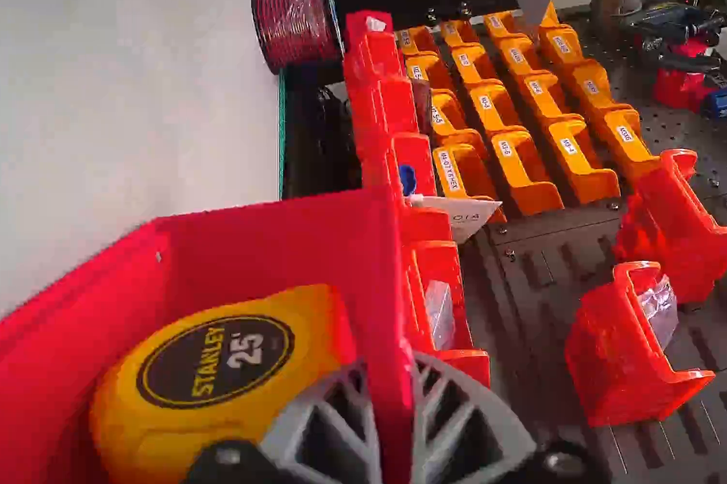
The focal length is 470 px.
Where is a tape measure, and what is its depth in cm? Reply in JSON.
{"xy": [211, 377], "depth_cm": 12.0}
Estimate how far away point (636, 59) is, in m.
0.769
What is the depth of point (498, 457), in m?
0.075
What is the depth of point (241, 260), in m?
0.191
